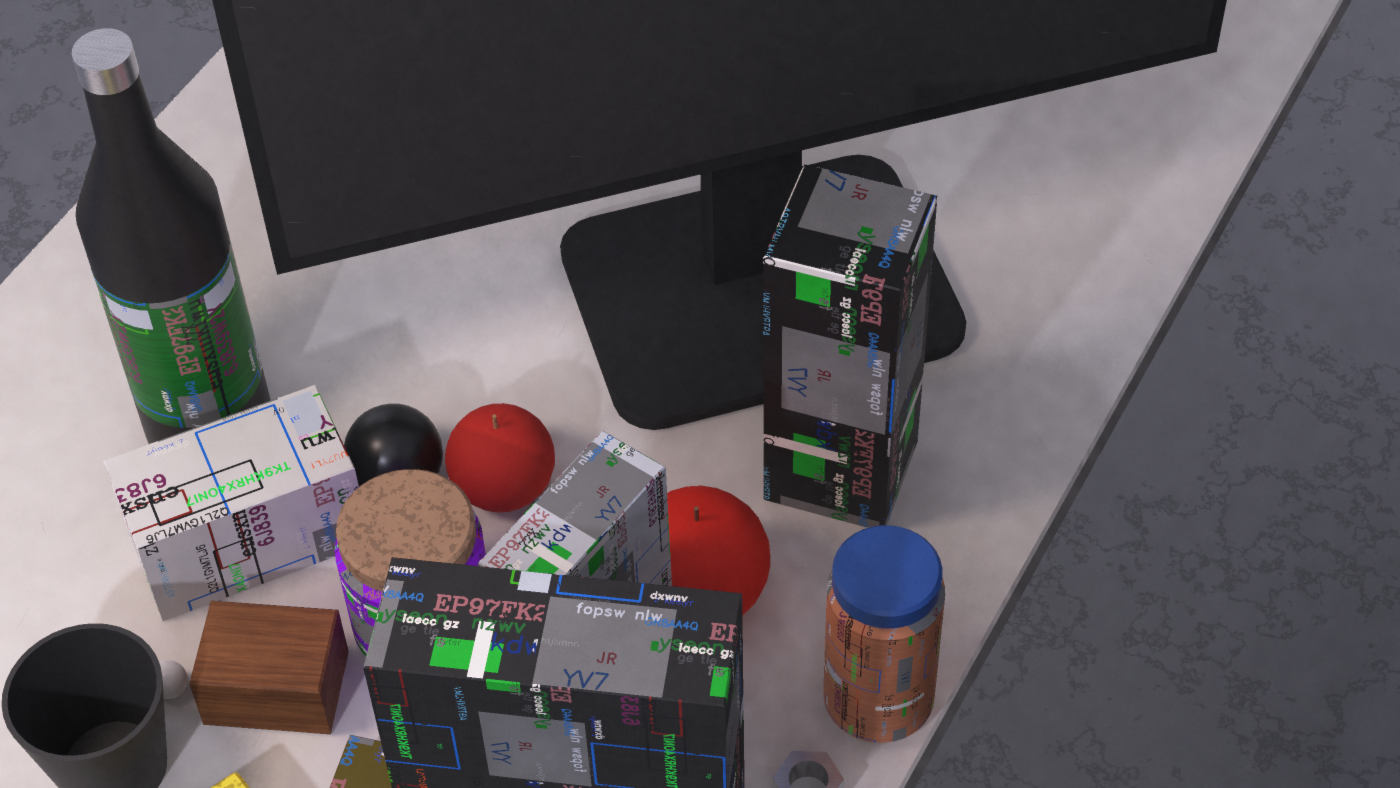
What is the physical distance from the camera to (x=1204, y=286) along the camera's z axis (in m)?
2.380

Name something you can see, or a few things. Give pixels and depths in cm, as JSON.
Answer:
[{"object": "cup", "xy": [90, 708], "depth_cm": 133.3}]

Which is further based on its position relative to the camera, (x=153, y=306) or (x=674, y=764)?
(x=153, y=306)

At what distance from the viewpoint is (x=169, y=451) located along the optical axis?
137.0 cm

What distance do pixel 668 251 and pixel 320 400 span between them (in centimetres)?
25.9

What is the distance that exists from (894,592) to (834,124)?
1.032 feet

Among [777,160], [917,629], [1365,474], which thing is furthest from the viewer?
[1365,474]

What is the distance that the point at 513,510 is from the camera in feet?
4.647

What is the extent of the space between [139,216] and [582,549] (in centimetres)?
30.5

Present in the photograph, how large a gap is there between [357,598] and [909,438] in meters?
0.328

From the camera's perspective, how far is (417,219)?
1.383 meters

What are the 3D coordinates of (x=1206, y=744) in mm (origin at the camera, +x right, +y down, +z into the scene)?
(422, 292, 2073)

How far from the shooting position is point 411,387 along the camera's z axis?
148.8cm

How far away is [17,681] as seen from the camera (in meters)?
1.280

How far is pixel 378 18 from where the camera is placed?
1262 mm

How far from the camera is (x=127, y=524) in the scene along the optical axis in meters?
1.356

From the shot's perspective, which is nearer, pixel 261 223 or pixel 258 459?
pixel 258 459

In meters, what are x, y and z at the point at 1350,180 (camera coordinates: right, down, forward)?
(0.643, -0.211, 2.461)
